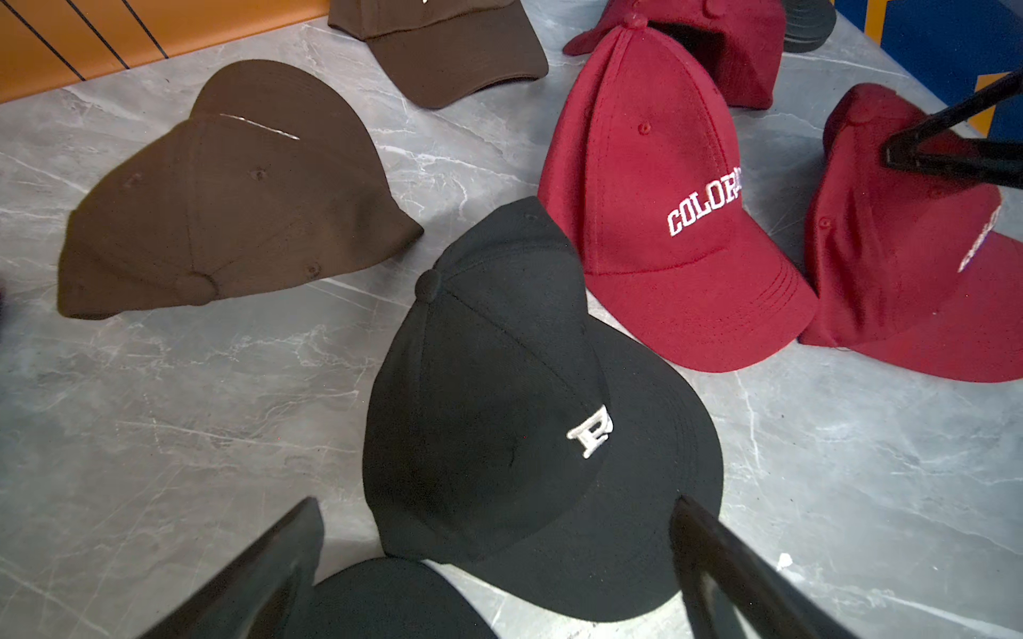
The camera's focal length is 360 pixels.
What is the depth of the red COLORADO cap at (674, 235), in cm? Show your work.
Real size ≈ 22.1 cm
Edges: (587, 61), (740, 367)
Size in pixels = √((740 - 587)² + (367 - 61)²) = 342 px
Distance = focal length × real size / size in pixels = 360 × 22.1 / 342 = 23.3 cm
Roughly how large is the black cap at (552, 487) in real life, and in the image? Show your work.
Real size ≈ 22.1 cm
Edges: (409, 311), (651, 609)
Size in pixels = √((651 - 409)² + (609 - 311)²) = 384 px
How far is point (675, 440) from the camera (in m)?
0.236
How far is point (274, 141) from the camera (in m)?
0.215
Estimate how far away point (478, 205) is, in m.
0.307
